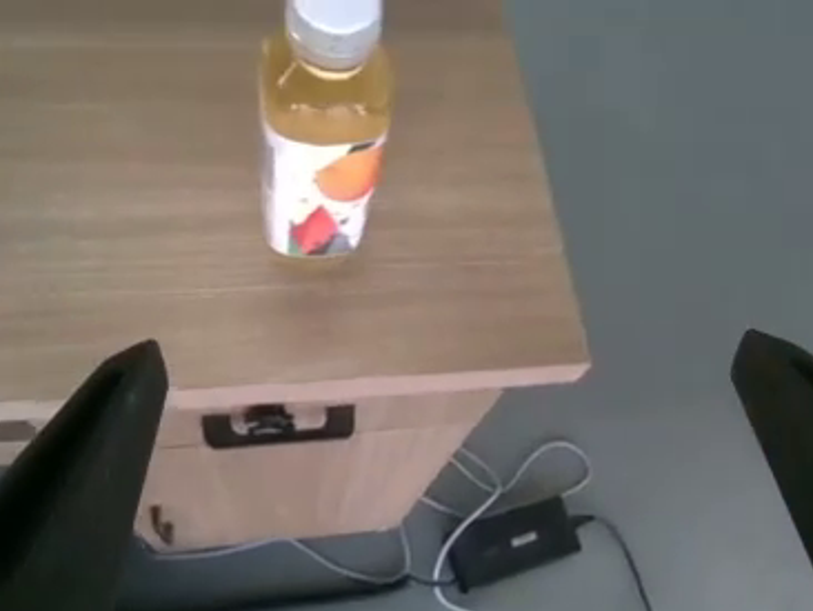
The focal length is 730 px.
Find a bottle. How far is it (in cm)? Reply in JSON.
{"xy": [325, 76], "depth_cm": 31.1}
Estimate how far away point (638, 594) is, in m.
1.117
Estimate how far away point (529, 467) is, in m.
1.176
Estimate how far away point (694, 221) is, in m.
1.410
